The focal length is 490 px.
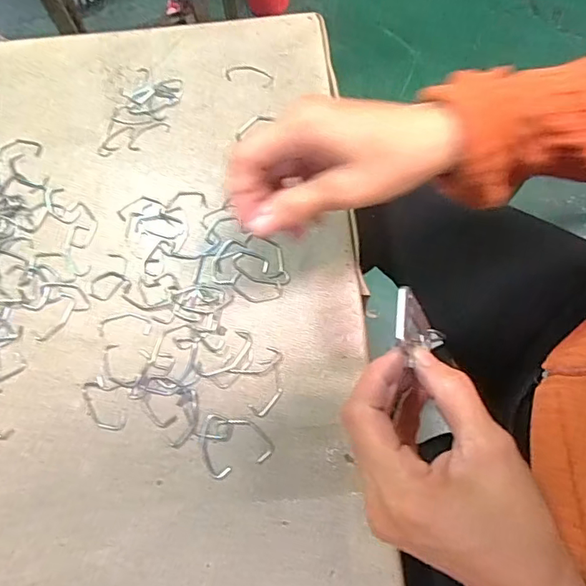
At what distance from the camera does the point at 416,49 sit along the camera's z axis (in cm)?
140.2

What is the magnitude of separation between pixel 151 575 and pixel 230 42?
0.43 m

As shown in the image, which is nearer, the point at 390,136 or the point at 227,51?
the point at 390,136

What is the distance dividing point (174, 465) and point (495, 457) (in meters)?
0.22

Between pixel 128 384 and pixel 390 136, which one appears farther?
pixel 128 384

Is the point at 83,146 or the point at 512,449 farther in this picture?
the point at 83,146

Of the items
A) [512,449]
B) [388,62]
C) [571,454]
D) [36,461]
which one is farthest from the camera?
[388,62]

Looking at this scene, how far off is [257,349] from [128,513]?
137 millimetres

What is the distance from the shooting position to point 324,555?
325 mm

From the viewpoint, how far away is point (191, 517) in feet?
1.10

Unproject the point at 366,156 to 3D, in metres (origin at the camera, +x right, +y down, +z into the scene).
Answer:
(0.037, -0.068, 0.242)

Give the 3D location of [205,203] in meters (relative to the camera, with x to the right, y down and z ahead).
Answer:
(-0.070, -0.073, 0.399)

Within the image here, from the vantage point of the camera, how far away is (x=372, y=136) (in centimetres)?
24.1

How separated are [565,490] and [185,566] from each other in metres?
0.25

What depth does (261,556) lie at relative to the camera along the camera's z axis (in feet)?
1.07

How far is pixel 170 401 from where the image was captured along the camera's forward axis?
35.7 cm

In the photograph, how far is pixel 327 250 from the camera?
1.251 feet

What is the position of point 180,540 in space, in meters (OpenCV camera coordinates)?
(-0.074, 0.162, 0.332)

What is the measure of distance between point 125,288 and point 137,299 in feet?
0.04

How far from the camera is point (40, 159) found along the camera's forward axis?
0.42 metres

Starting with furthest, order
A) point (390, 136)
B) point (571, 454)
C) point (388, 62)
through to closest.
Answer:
1. point (388, 62)
2. point (571, 454)
3. point (390, 136)

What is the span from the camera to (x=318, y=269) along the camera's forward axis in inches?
14.92

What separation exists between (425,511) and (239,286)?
8.97 inches
